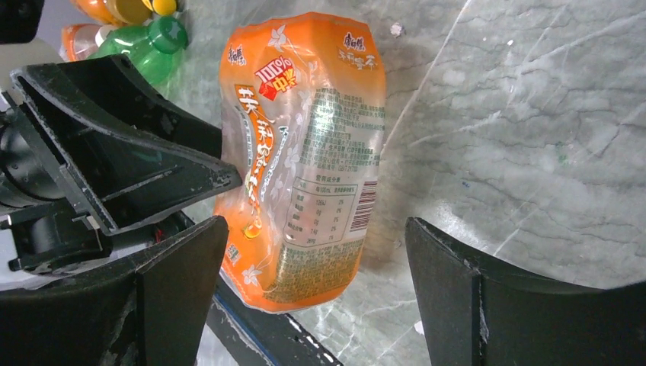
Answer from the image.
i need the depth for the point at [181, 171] approximately 0.20 m
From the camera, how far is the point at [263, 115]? approximately 0.15 m
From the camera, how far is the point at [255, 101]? approximately 0.15 m
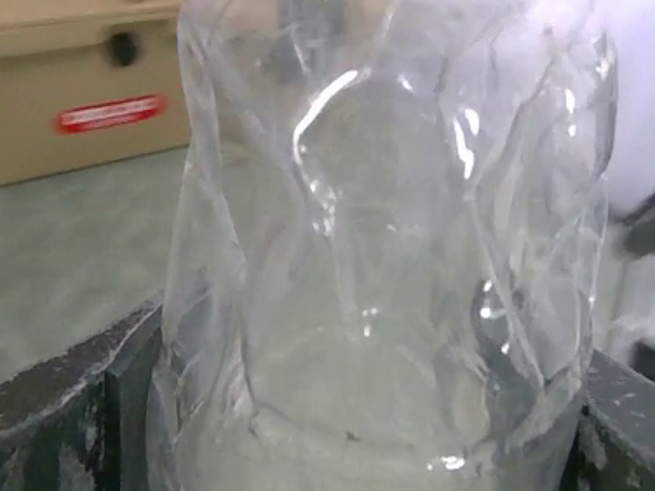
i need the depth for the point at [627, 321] approximately 0.64 m
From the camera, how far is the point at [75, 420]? approximately 0.08 m
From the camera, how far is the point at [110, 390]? approximately 0.10 m
